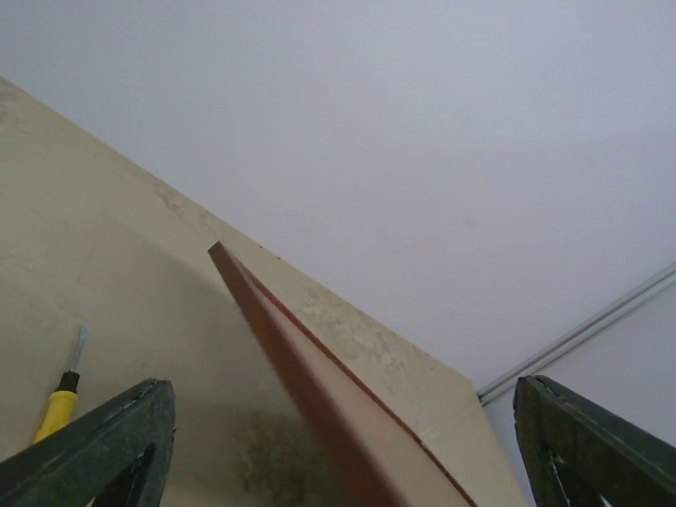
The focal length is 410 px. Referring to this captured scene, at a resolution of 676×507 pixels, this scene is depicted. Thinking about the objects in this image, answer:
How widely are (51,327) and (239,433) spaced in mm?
197

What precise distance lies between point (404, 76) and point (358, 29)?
0.09 m

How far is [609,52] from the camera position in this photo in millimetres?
569

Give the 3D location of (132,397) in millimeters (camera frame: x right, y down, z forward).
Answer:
(-40, 28, 79)

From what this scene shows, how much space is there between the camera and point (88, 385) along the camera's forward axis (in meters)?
0.34

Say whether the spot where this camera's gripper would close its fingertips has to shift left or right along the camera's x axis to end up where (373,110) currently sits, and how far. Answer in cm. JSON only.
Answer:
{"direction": "right", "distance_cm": 4.7}

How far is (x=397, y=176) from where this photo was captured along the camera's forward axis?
0.65 m

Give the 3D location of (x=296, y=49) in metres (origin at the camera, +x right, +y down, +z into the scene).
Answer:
(-0.056, -0.265, 0.529)

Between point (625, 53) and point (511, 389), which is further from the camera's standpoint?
point (511, 389)

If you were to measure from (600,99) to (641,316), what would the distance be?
0.49 m

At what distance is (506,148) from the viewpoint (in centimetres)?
63.8

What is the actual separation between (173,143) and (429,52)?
14.74 inches

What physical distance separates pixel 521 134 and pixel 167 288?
0.55m

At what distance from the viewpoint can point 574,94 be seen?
59.9 cm

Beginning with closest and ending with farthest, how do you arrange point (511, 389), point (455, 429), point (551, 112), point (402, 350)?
point (551, 112)
point (455, 429)
point (402, 350)
point (511, 389)

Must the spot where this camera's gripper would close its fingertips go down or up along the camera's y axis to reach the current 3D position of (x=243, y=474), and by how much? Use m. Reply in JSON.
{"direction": "down", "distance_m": 0.172}

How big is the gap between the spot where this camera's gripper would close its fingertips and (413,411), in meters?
0.65

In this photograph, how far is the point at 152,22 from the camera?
0.50 meters

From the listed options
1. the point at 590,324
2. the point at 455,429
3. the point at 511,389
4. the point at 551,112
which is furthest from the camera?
the point at 511,389

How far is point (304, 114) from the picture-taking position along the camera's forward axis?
1.901 ft

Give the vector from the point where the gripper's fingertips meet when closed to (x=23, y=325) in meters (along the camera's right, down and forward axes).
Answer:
(-0.258, 0.024, 0.237)

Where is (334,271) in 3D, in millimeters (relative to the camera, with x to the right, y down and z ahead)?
(-9, 31, 749)

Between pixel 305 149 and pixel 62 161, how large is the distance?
310 millimetres

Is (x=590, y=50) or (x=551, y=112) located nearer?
(x=590, y=50)

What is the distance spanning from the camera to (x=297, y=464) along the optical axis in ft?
1.44

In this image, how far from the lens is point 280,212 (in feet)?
2.19

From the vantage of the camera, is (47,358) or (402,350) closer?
(47,358)
